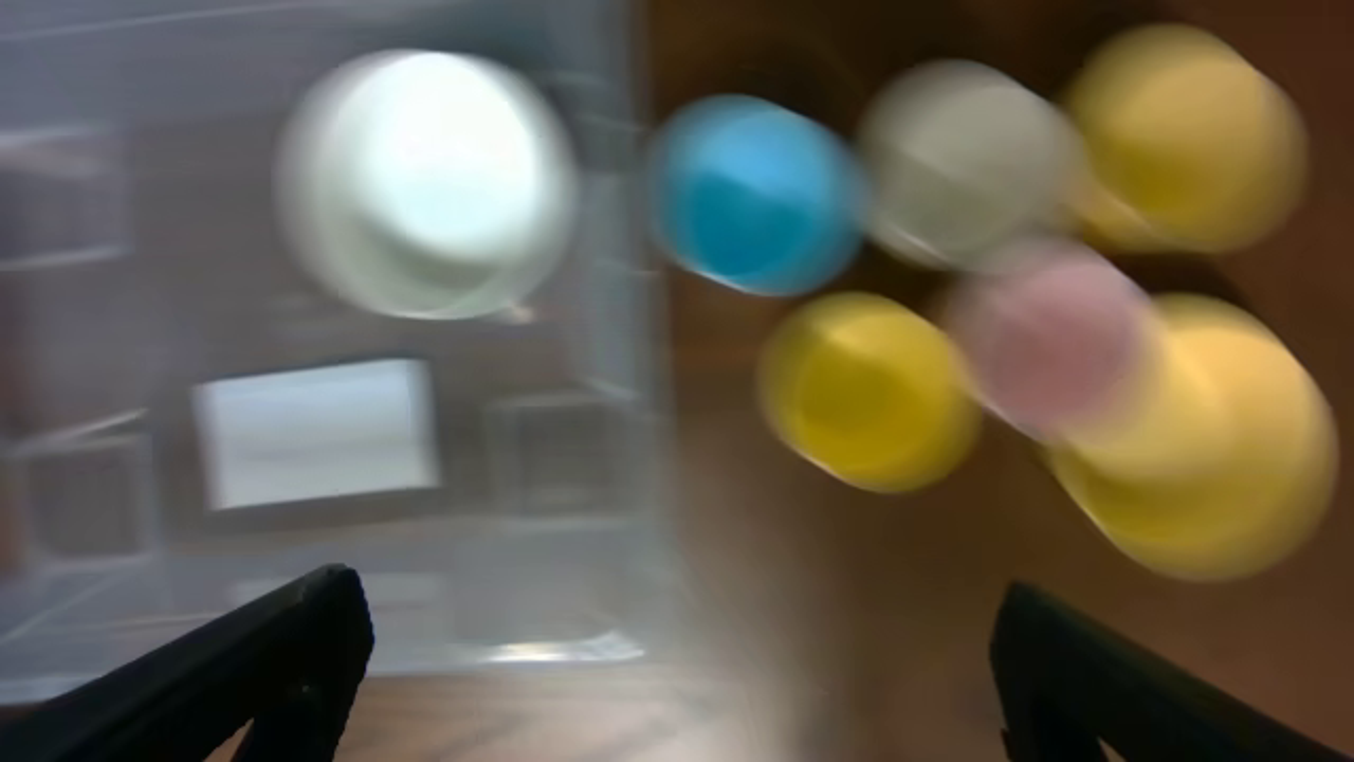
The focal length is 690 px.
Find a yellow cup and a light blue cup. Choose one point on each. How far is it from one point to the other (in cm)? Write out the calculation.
Yellow cup: pixel (868, 405), depth ≈ 29.7 cm
Light blue cup: pixel (758, 187), depth ≈ 29.4 cm
Difference across the image ≈ 10.5 cm
Depth difference = 29.7 - 29.4 = 0.3 cm
Total distance = sqrt(difference across the image^2 + depth difference^2) = sqrt(10.5^2 + 0.3^2) = 10.5 cm
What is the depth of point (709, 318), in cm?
37.0
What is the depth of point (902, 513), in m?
0.373
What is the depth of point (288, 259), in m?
0.373
